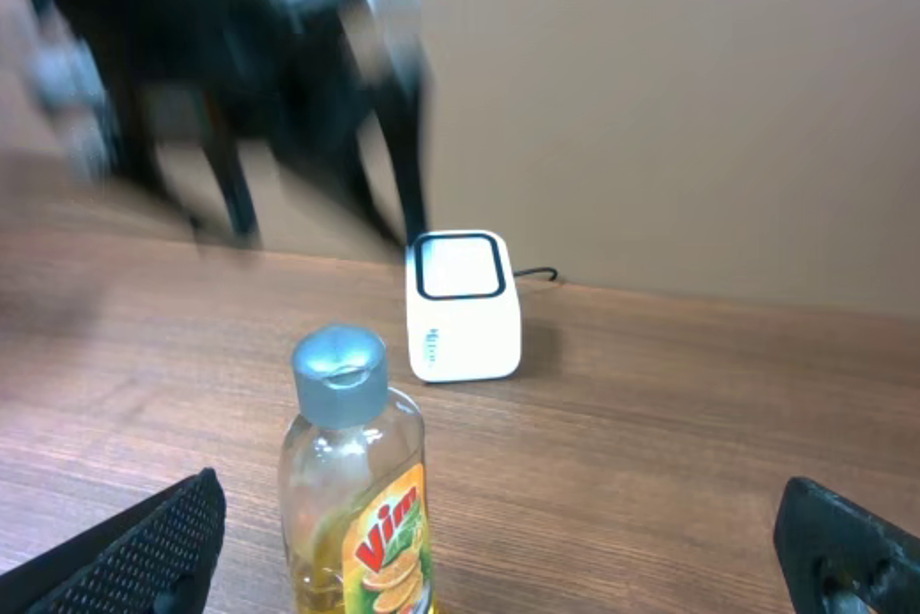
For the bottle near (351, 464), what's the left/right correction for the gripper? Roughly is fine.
2 inches to the left, roughly.
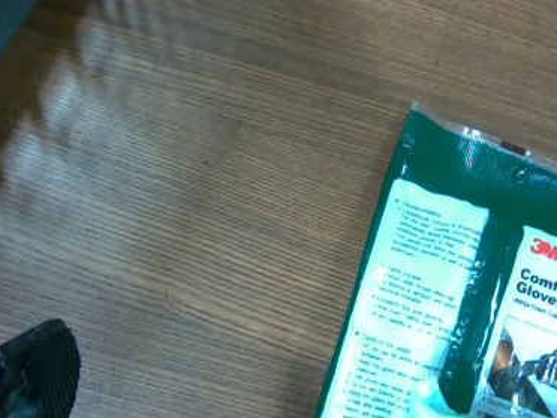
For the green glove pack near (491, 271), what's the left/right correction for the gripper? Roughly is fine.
3 inches to the right, roughly.
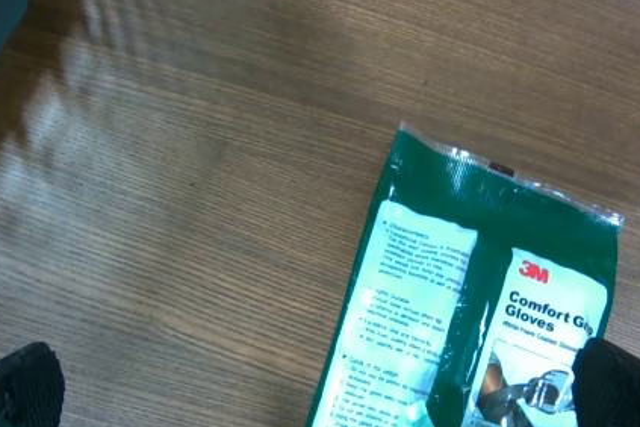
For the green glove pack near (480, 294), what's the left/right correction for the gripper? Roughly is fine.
3 inches to the right, roughly.
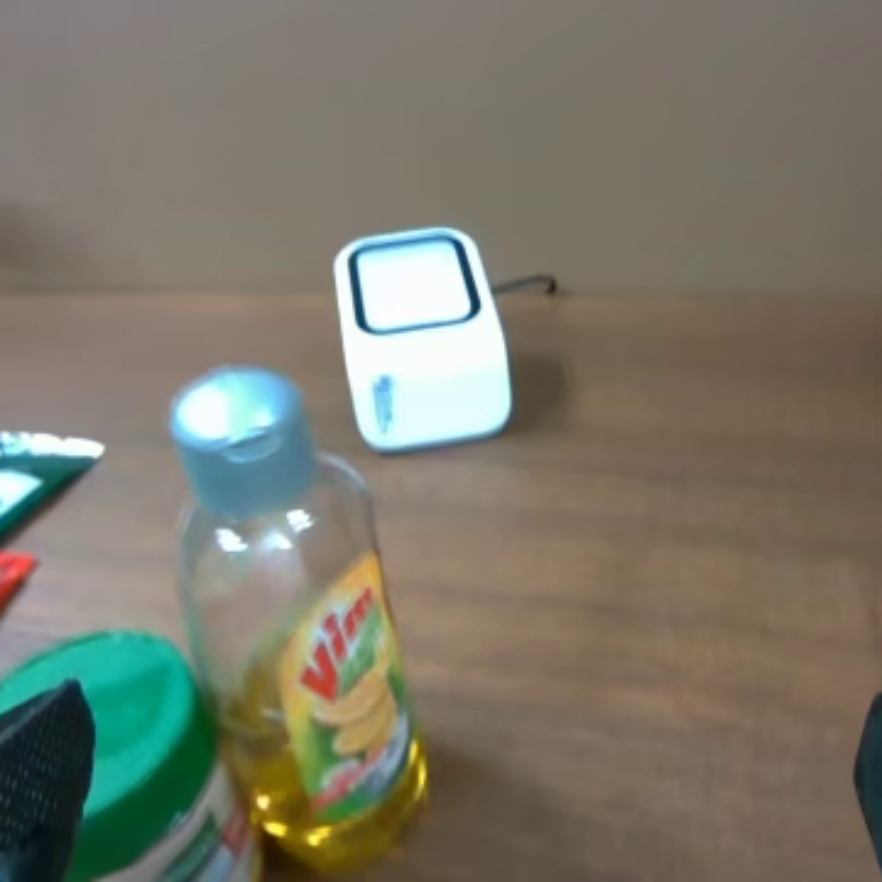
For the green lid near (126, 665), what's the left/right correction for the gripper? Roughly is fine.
4 inches to the left, roughly.
